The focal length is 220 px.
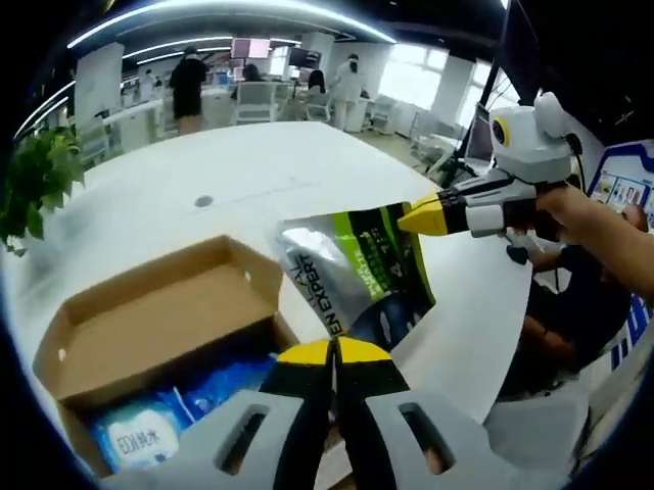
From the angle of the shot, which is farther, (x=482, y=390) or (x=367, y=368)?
(x=482, y=390)

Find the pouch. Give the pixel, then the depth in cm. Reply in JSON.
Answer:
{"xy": [358, 274], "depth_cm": 16.3}

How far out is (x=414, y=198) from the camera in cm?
56.0

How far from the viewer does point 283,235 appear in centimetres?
15.1

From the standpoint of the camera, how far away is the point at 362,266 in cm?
16.9

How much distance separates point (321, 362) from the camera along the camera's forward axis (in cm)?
8.0

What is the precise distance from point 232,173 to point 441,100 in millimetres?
4945

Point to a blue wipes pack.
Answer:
(134, 439)

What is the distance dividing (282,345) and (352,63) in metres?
3.69

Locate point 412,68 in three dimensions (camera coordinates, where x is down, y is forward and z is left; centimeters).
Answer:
(-410.3, 359.0, -181.1)

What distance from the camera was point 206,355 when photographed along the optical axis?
13.1cm

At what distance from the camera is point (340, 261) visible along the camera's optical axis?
0.519 feet

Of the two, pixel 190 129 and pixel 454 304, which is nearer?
pixel 454 304

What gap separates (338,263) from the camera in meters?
0.16

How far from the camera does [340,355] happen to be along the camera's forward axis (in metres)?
0.09

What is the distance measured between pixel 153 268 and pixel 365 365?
0.900 feet

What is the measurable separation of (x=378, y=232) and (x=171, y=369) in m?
0.22

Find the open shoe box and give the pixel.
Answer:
(154, 327)

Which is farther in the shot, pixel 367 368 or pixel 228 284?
pixel 228 284

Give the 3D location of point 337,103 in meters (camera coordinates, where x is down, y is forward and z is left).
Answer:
(-2.275, 2.985, -0.041)
